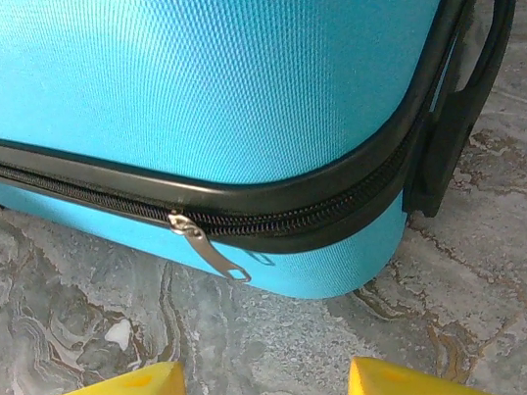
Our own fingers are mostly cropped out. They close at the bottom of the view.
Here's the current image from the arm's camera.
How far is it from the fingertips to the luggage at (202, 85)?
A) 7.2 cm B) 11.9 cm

A

